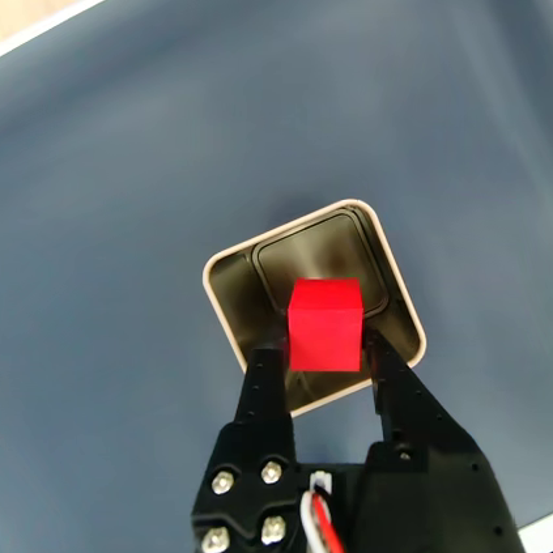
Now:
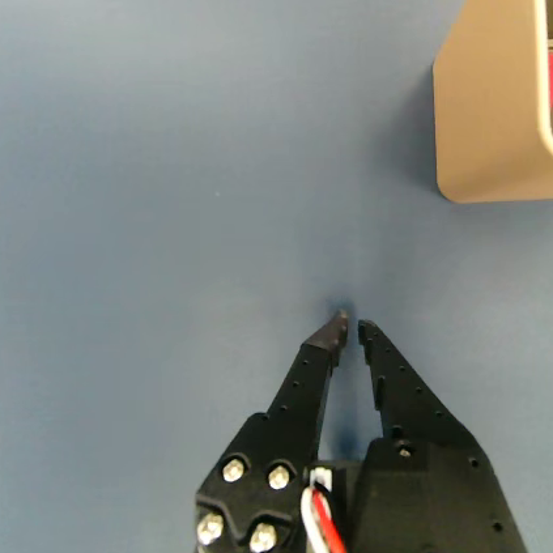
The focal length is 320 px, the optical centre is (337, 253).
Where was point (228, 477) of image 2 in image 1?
on the gripper
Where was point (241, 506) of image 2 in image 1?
on the gripper
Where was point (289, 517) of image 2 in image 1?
on the gripper
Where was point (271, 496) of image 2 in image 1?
on the gripper
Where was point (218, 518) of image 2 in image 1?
on the gripper
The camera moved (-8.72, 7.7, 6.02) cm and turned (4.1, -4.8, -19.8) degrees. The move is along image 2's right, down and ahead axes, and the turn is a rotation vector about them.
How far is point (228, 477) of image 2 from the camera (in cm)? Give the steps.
Same point in image 1: it moves with the camera, so can't triangulate
Estimated depth: about 7.6 cm
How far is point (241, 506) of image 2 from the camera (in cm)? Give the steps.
Same point in image 1: it moves with the camera, so can't triangulate
Estimated depth: about 7.0 cm
